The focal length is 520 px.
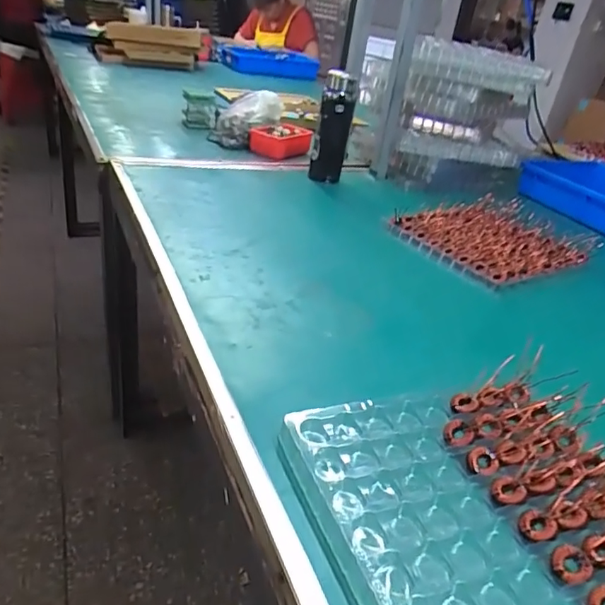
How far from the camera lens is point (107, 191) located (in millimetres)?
1103

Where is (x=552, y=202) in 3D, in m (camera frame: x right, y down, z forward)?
(0.595, -0.238, 1.240)

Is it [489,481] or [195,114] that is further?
[195,114]

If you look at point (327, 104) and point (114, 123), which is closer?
point (327, 104)

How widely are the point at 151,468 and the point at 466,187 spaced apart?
1.08m

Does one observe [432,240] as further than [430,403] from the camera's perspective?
Yes

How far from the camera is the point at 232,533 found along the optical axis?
115.0cm

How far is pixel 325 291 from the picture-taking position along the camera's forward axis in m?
0.74

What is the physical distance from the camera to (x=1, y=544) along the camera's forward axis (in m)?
1.08

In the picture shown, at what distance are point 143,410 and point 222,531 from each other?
395mm

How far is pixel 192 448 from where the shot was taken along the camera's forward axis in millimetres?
1353

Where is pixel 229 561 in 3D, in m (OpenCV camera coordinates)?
(-0.158, 0.559, 1.123)

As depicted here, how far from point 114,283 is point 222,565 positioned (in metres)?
0.77

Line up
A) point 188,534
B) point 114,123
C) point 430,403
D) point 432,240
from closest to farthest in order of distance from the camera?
point 430,403 < point 432,240 < point 188,534 < point 114,123

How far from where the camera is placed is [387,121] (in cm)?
131.1

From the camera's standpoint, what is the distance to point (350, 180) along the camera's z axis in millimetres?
1314

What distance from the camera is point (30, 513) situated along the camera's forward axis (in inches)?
45.11

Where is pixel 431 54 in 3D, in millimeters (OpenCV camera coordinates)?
(293, -564, 1181)

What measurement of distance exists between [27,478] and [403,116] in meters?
1.26

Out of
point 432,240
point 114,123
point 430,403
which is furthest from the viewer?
point 114,123

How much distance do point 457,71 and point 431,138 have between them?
15.5 centimetres

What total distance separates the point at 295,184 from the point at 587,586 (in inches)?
39.91

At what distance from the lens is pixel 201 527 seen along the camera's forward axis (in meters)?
1.16
